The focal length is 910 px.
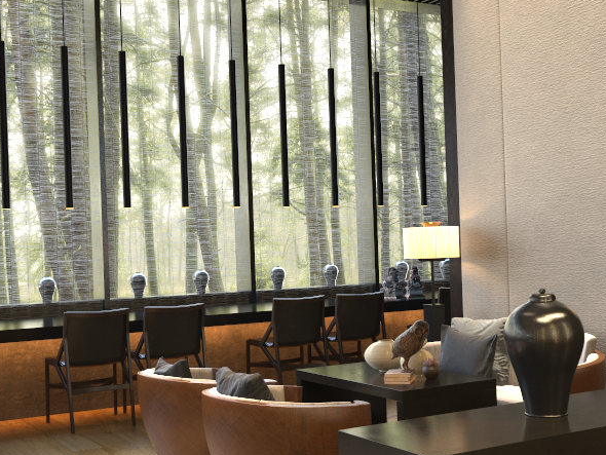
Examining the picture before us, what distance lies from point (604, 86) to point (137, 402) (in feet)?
14.2

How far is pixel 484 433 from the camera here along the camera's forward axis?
3208 mm

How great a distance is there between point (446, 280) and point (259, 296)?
2.40m

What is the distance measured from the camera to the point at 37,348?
6941 millimetres

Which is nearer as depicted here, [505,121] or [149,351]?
[505,121]

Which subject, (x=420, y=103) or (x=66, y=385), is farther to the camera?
(x=420, y=103)

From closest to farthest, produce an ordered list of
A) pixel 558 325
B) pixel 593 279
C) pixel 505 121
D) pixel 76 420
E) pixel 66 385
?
pixel 558 325 → pixel 593 279 → pixel 505 121 → pixel 66 385 → pixel 76 420

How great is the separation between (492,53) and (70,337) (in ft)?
11.3

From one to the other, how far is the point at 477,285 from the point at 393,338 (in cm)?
250

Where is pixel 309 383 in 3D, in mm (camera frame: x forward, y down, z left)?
(5123, 883, -39)

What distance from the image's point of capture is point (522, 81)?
5724 mm

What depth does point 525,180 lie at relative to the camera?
18.7 feet

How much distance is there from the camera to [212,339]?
7.63 m

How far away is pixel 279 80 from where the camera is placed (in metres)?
8.07

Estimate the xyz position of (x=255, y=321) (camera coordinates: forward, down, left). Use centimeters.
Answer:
(746, 78, 39)

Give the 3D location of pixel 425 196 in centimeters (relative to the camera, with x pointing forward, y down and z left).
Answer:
(878, -30, -119)

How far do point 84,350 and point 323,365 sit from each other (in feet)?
6.24

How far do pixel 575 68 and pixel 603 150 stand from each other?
1.77 ft

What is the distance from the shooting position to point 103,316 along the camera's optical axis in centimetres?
635

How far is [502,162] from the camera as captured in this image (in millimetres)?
5898

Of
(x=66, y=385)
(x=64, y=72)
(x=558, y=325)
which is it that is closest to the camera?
(x=558, y=325)

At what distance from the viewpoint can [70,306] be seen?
834 cm

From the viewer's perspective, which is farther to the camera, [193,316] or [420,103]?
[420,103]
